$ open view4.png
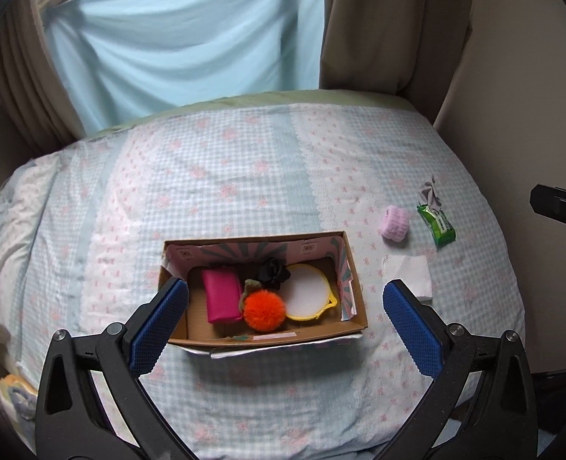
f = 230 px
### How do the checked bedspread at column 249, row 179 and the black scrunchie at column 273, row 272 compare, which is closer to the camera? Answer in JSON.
{"value": "black scrunchie"}

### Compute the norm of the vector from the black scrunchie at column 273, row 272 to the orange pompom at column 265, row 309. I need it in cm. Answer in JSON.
{"value_cm": 6.4}

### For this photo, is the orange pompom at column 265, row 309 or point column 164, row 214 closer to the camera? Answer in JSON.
{"value": "orange pompom at column 265, row 309"}

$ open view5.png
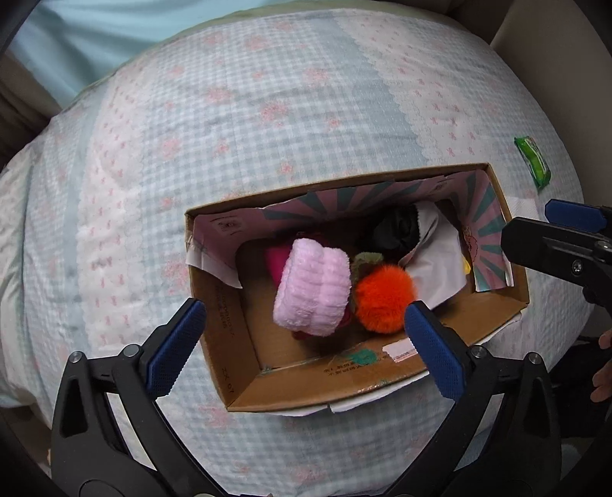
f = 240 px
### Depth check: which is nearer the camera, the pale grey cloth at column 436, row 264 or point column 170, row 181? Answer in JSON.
{"value": "pale grey cloth at column 436, row 264"}

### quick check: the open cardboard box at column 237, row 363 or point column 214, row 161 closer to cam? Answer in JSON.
{"value": "open cardboard box at column 237, row 363"}

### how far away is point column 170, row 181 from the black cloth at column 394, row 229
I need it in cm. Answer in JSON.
{"value_cm": 30.2}

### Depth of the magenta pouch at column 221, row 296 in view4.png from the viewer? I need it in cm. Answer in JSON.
{"value_cm": 38.2}

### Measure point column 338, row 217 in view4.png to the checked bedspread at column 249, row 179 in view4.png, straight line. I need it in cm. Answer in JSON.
{"value_cm": 23.4}

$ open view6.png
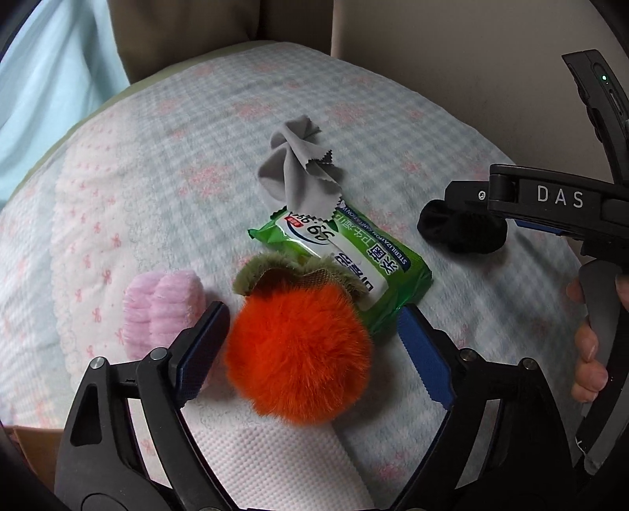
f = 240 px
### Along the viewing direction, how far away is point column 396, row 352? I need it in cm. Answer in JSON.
{"value_cm": 14.1}

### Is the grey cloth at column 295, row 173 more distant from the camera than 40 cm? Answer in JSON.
{"value": false}

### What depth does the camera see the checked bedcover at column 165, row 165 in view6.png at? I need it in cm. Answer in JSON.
{"value_cm": 21.7}

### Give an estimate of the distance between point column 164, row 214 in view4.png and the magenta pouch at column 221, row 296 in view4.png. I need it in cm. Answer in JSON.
{"value_cm": 27.3}

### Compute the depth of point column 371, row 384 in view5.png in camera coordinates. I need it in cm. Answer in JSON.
{"value_cm": 15.3}

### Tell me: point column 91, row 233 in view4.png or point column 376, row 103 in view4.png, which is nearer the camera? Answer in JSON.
{"value": "point column 91, row 233 in view4.png"}

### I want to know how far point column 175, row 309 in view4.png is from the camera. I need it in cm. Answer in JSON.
{"value_cm": 10.1}

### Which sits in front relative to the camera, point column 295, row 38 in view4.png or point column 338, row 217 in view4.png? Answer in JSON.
{"value": "point column 338, row 217 in view4.png"}

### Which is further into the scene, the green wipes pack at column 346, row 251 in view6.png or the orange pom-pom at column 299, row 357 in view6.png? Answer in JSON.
{"value": "green wipes pack"}

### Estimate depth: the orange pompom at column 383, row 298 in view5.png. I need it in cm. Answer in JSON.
{"value_cm": 20.8}

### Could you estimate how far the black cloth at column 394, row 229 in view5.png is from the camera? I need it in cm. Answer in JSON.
{"value_cm": 21.5}

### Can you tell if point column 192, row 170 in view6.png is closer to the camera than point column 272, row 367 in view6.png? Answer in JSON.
{"value": false}

